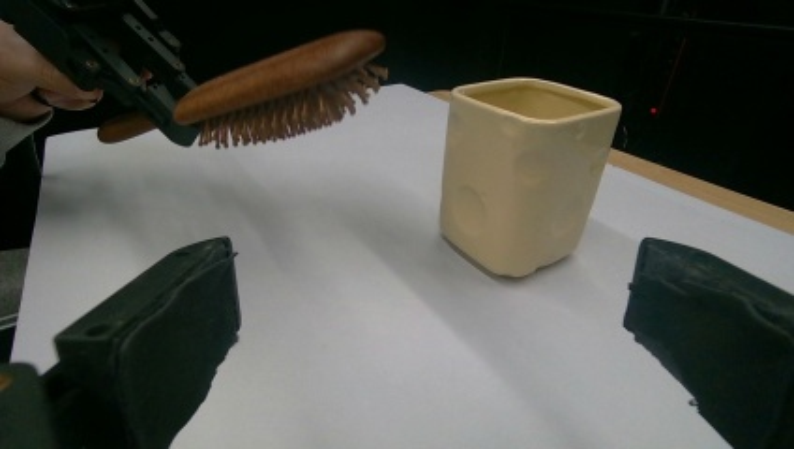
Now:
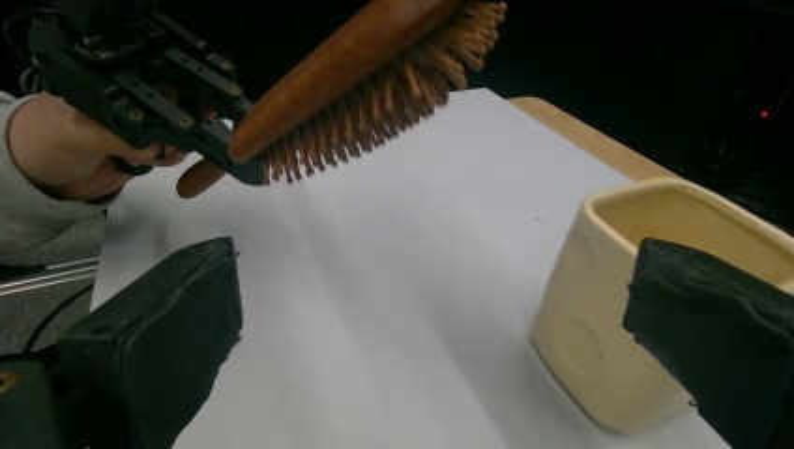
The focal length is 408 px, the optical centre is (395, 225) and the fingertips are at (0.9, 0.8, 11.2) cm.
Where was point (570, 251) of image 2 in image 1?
[453, 133]
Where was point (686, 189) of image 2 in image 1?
[534, 84]
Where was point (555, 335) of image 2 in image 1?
[453, 209]
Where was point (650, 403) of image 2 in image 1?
[530, 238]
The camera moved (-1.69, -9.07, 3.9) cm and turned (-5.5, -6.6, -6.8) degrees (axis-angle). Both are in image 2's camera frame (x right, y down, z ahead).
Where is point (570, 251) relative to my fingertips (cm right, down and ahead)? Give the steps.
Same point in image 1: (453, 133)
Lens distortion: small
Without the rotation = (453, 133) rotated by (5.5, 6.6, 6.8) degrees = (518, 99)
Disparity in y = 99 - 251 = -152 px
Pixels from centre = 99 - 225 = -126 px
Depth = (focal length * move down - pixels from centre * move ahead) / disparity = (408 * (-9.07) - (-126) * 3.9) / (-152) = (-3700.56 - (-491.4)) / (-152) = -3209.16 / (-152) = 21.1 cm
Right of the camera = (x - centre x) * depth / focal length = (570 - 395) * 21.1 / 408 = 9.1 cm
Down from the camera = (y - centre y) * depth / focal length = (251 - 225) * 21.1 / 408 = 1.3 cm
Offset = (right, down, depth) - fingertips = (9.1, 1.3, 21.1) - (0.9, 0.8, 11.2) = (8.2, 0.5, 9.9) cm
Between the fingers? no
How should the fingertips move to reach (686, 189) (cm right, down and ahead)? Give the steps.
Same point in image 1: (534, 84)
Lens distortion: small
Without the rotation = (534, 84) rotated by (5.5, 6.6, 6.8) degrees = (615, 52)
Disparity in y = 52 - 189 = -137 px
Pixels from centre = 52 - 225 = -173 px
Depth = (focal length * move down - pixels from centre * move ahead) / disparity = (408 * (-9.07) - (-173) * 3.9) / (-137) = (-3700.56 - (-674.7)) / (-137) = -3025.86 / (-137) = 22.1 cm
Right of the camera ~ 16.0 cm
Down from the camera ~ -2.0 cm
Offset = (right, down, depth) - fingertips = (16.0, -2.0, 22.1) - (0.9, 0.8, 11.2) = (15.1, -2.8, 10.9) cm
Between the fingers? no
